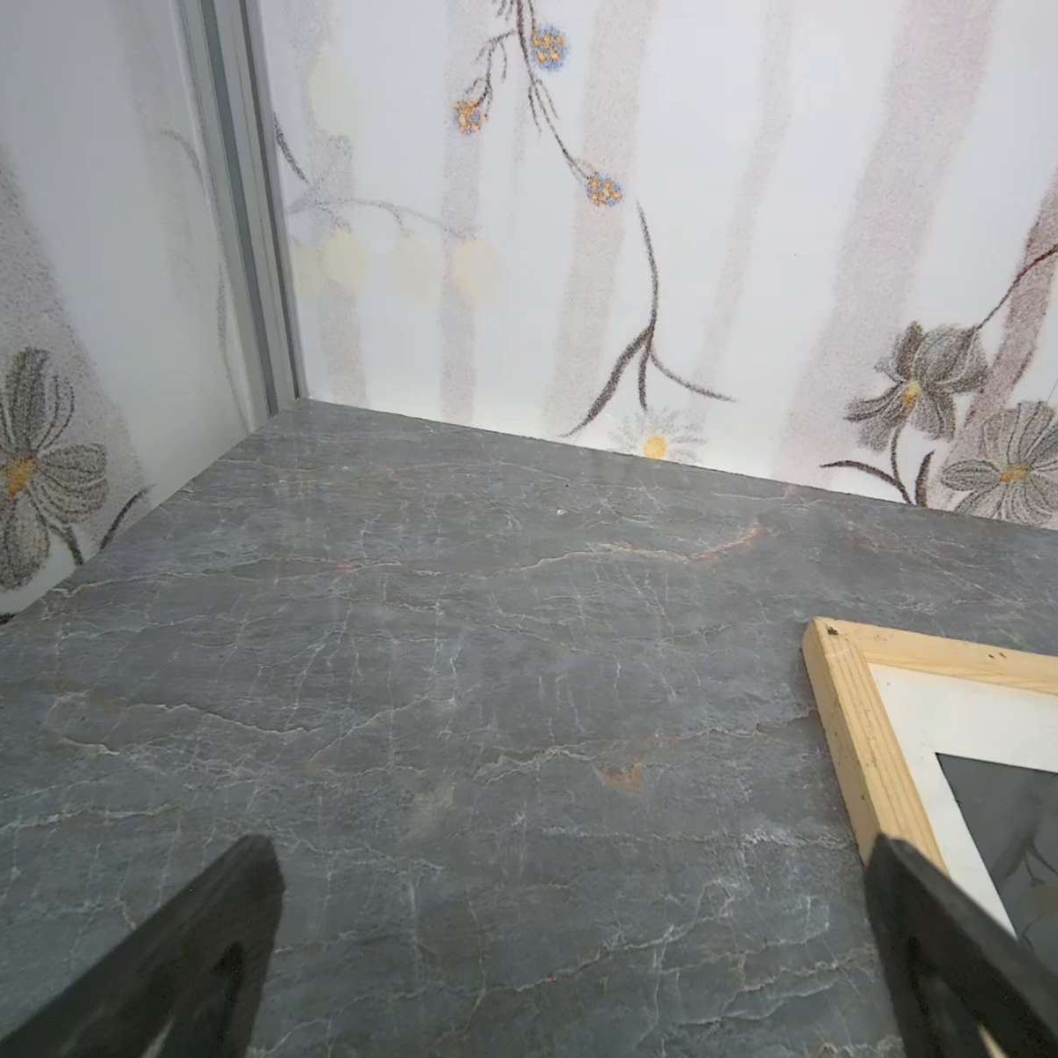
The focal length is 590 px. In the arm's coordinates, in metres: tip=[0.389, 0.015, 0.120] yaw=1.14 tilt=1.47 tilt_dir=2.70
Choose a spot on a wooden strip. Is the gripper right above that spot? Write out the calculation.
Wooden strip: at (869, 765)
Where the gripper would land: below the picture
Offset right in the picture ≈ 0.131 m
Offset up in the picture ≈ 0.096 m
Picture right, in the arm's axes = (cos(yaw), sin(yaw)) = (cos(1.14), sin(1.14)) = (0.418, 0.909)
Picture up, in the arm's axes = (-sin(yaw), cos(yaw)) = (-0.909, 0.418)
Move = offset right * picture right + offset up * picture up = 0.131 * (0.418, 0.909) + 0.096 * (-0.909, 0.418) = (-0.033, 0.159) m
New position = tip + move = (0.389, 0.015) + (-0.033, 0.159) = (0.356, 0.174) m
Distance to move = sqrt((-0.033)^2 + 0.159^2) = 0.162 m
Lined up (within 0.02 m)? 0.162 >= 0.02, so no
